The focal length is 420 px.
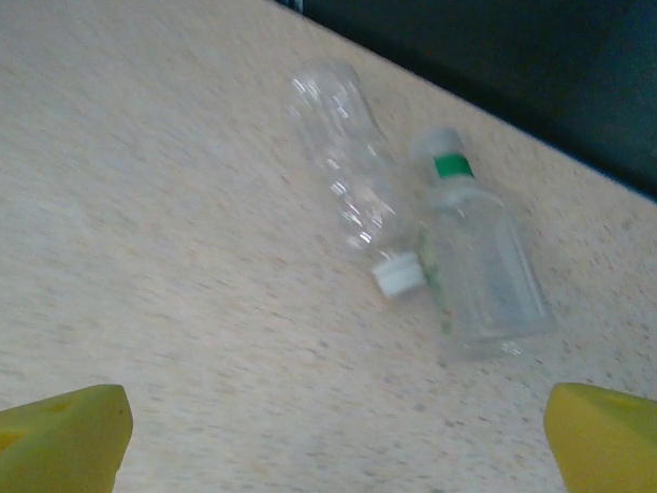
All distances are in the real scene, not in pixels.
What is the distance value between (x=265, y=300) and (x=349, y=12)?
11.61 inches

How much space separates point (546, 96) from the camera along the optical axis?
347 mm

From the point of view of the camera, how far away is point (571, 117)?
0.35 metres

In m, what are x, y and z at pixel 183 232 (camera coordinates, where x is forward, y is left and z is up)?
(0.310, 0.107, 0.010)

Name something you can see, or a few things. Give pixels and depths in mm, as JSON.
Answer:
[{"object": "white-capped bottle", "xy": [345, 170], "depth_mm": 270}, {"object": "tabletop", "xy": [146, 202], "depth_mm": 320}, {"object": "green-banded bottle", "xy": [479, 272], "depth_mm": 249}]

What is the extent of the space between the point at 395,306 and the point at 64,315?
0.22 meters

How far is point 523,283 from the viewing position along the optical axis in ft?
0.80

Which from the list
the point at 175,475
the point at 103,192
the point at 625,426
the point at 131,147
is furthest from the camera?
the point at 131,147

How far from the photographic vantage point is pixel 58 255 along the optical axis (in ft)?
0.98

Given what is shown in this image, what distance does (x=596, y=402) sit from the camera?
0.255ft

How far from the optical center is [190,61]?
0.39m

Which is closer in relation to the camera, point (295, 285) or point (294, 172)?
point (295, 285)

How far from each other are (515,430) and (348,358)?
0.368ft

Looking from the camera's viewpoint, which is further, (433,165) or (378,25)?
(378,25)

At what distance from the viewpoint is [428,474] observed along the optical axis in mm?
244

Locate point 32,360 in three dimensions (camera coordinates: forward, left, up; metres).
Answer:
(0.265, 0.188, -0.073)

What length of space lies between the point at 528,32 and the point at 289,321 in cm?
28.2

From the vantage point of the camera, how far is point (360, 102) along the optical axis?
281mm
